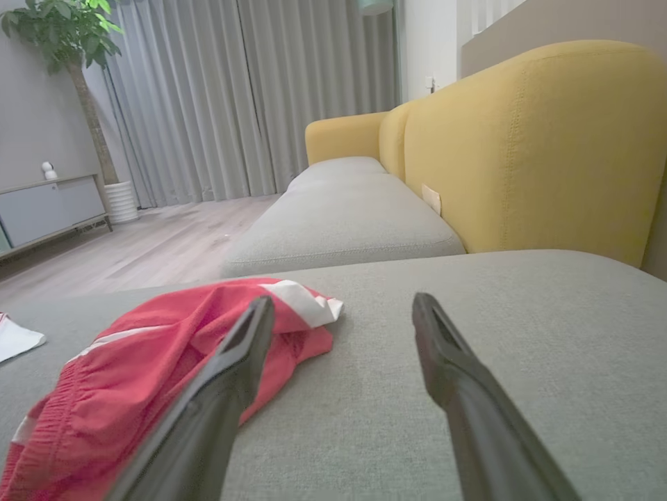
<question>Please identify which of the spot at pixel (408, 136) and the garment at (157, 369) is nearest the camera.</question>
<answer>garment at (157, 369)</answer>
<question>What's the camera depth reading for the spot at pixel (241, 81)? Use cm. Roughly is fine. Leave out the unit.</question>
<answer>368</answer>
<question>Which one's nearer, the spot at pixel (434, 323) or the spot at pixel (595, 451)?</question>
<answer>spot at pixel (434, 323)</answer>
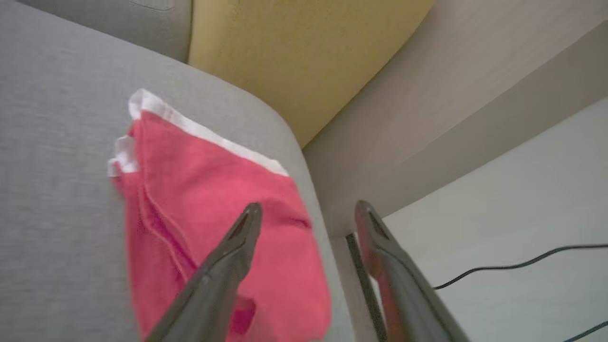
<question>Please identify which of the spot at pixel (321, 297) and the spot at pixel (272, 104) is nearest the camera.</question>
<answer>spot at pixel (321, 297)</answer>
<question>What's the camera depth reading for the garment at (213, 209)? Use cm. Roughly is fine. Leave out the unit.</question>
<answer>18</answer>
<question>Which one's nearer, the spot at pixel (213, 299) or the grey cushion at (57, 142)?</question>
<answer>spot at pixel (213, 299)</answer>
